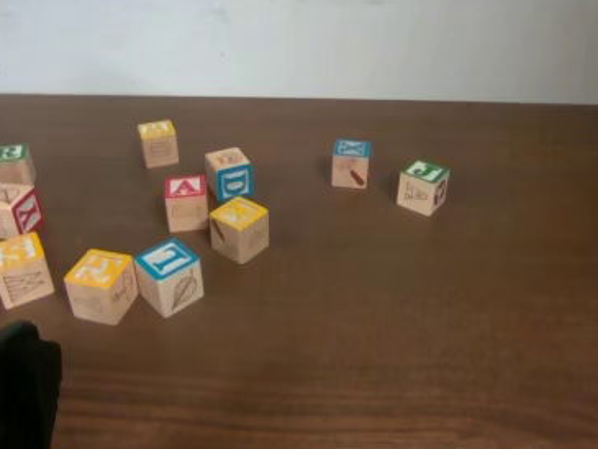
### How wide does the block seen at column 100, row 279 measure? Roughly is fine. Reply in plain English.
A grasp on the block seen at column 100, row 279 requires a jaw opening of about 4 cm.

